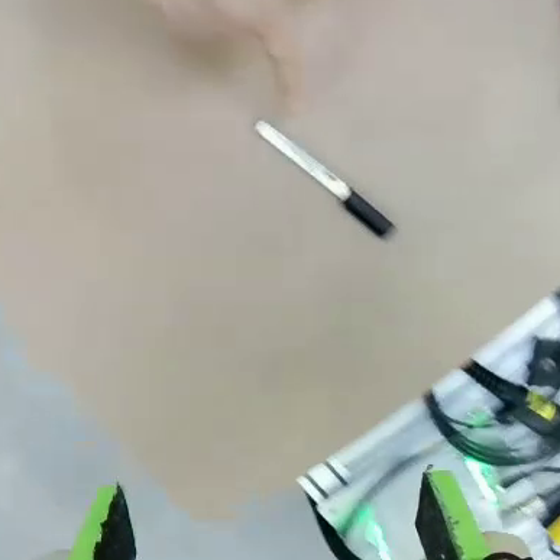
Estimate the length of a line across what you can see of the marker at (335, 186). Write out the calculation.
Real size ≈ 13.7 cm
Endpoints: (260, 121), (389, 233)
Size in the image = √((389 - 260)² + (233 - 121)²) = 171 px
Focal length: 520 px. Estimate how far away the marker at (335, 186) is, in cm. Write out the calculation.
Distance from the camera = focal length × real size / size in the image = 520 × 13.7 / 171 = 41.7 cm
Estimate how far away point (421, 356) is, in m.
0.441
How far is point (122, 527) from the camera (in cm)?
12.6
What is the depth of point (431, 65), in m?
0.377
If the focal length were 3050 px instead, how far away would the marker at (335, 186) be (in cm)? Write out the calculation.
Distance from the camera = focal length × real size / size in the image = 3050 × 13.7 / 171 = 244.4 cm
